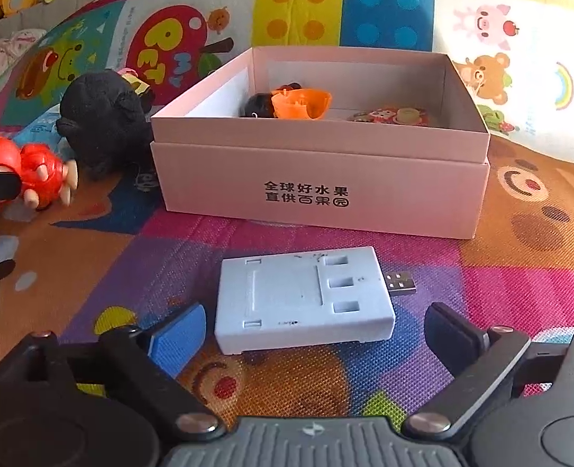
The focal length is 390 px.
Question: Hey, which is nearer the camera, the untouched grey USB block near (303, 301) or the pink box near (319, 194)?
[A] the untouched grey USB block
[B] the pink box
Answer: A

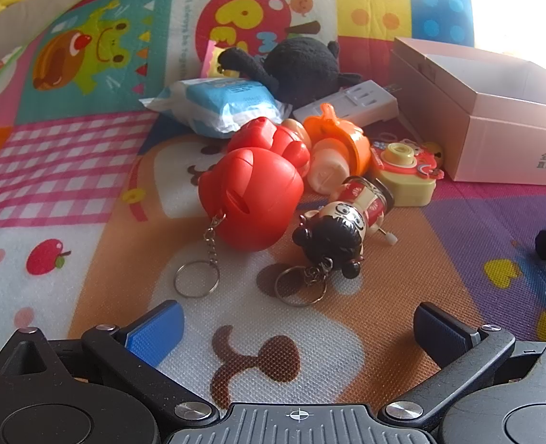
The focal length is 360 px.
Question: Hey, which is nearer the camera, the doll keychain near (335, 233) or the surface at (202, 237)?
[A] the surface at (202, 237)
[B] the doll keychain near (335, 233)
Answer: B

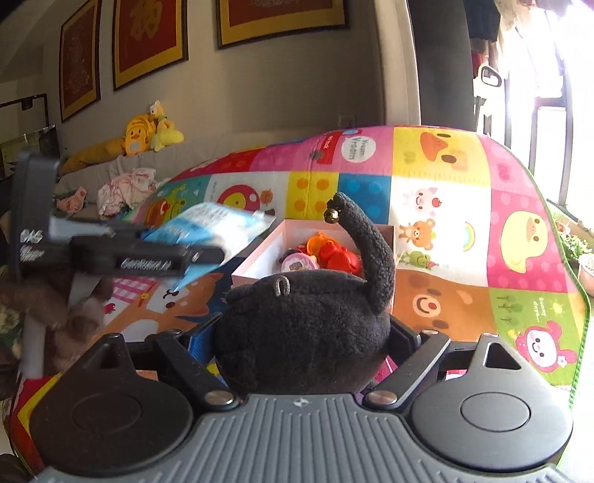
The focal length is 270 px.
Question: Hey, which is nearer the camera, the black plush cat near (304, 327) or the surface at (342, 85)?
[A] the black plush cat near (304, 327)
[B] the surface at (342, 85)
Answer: A

